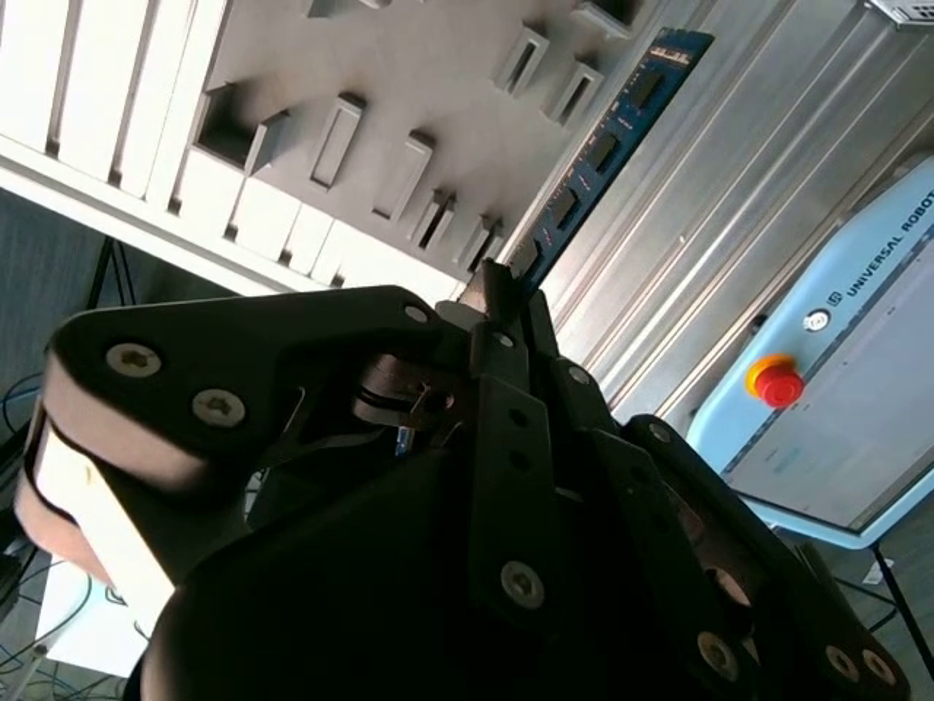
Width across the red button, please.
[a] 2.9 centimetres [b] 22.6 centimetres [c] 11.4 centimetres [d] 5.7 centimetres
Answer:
[a]
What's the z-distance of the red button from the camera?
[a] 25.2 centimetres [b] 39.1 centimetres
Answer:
[b]
